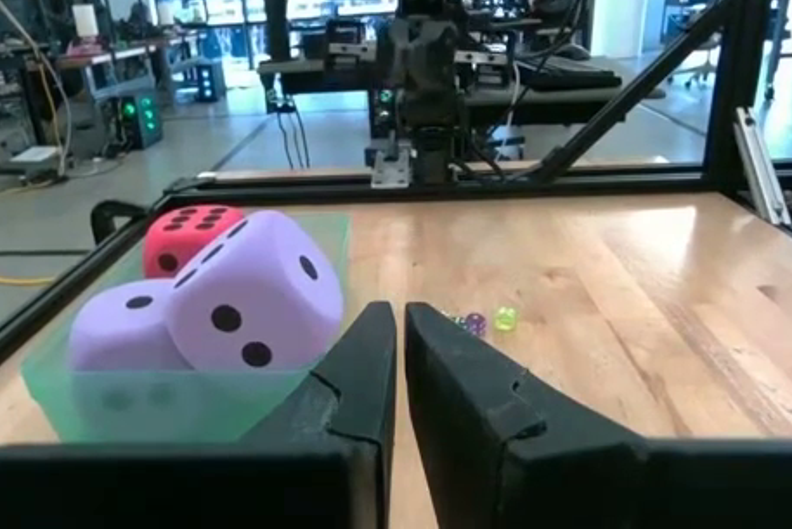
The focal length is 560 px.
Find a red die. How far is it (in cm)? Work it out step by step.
Pixel: (184, 231)
Edge pixels: (142, 266), (216, 205)
Size in pixels = sqrt((216 - 142)**2 + (266 - 205)**2) = 96 px
True size ~ 8.5 cm
Depth = focal length * true size / size in pixels = 560 * 8.5 / 96 = 49.6 cm
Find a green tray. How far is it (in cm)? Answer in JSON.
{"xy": [115, 406], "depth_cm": 33.8}
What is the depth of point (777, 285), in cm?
48.8
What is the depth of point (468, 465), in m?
0.070
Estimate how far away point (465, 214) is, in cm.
69.6
